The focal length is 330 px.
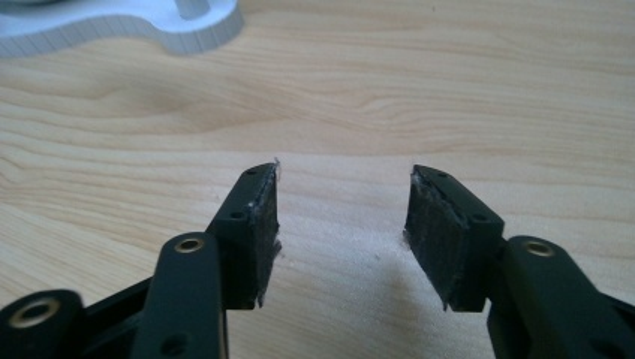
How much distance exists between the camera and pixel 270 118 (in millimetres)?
170

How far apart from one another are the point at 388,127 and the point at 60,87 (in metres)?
0.202

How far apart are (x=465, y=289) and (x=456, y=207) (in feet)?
0.062

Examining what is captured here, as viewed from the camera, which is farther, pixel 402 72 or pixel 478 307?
pixel 402 72

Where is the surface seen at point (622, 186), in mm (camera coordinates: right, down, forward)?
(126, 3, 134)

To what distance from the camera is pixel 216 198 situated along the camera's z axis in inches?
5.74

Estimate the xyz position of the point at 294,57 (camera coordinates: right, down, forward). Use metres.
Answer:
(-0.014, -0.074, 0.198)

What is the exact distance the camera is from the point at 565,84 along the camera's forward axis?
0.168m

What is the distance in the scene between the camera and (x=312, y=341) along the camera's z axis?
11.1cm

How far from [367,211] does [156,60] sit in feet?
0.555

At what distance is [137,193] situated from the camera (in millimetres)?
151

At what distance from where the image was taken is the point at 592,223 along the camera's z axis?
4.97 inches

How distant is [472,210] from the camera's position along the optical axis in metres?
0.074

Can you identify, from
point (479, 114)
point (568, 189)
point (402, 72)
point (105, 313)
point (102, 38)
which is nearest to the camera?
point (105, 313)

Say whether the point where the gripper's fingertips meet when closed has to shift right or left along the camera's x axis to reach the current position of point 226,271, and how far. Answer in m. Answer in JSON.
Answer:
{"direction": "left", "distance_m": 0.030}

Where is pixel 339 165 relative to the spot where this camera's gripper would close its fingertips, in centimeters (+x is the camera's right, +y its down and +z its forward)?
(0.1, -1.3, 3.8)

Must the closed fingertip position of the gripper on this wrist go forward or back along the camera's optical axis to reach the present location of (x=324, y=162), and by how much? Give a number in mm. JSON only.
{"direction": "forward", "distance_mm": 40}

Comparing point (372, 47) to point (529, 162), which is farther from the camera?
point (372, 47)

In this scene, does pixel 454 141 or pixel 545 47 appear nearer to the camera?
pixel 454 141

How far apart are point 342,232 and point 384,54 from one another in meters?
0.117

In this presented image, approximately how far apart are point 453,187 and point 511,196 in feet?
0.223

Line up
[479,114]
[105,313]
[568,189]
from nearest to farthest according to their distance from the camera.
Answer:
[105,313] < [568,189] < [479,114]

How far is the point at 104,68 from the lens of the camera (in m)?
0.209

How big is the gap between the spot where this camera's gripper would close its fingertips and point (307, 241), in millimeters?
29

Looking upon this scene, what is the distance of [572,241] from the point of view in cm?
12.3

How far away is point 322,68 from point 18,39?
0.677ft

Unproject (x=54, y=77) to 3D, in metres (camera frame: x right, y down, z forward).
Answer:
(-0.169, -0.066, 0.208)
